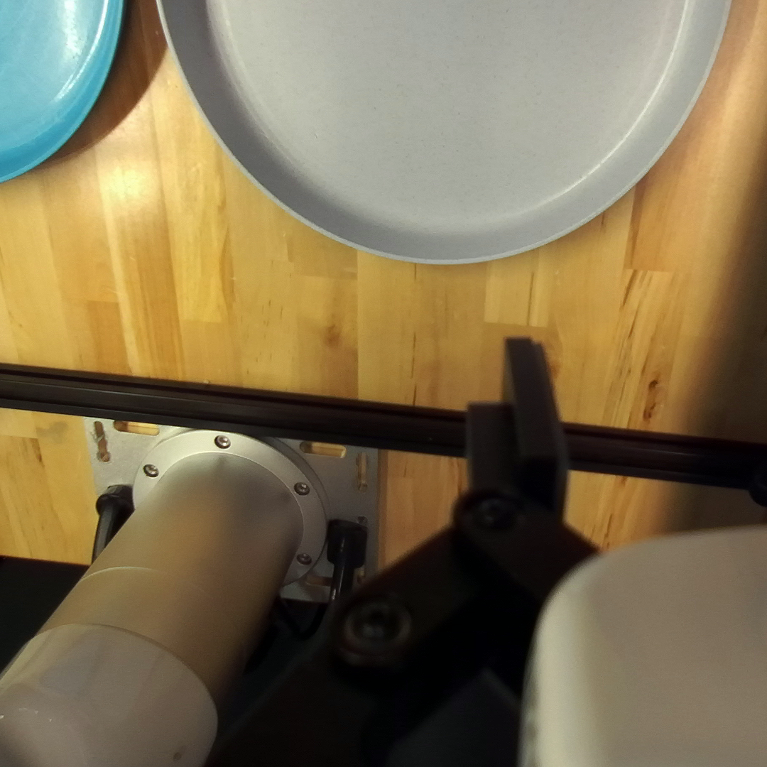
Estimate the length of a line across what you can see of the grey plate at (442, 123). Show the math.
Physical size ≈ 21.5 cm
Edge pixels: (215, 131), (676, 131)
Size in the image = 676 - 215 = 461 px
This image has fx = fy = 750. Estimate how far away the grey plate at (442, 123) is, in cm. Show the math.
Distance = focal length · physical size / size in the image = 750 · 21.5 / 461 = 35.0 cm
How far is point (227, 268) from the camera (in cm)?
41.9
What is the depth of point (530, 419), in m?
0.117
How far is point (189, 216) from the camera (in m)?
0.408
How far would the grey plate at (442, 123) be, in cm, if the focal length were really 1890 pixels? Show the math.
Distance = focal length · physical size / size in the image = 1890 · 21.5 / 461 = 88.1 cm
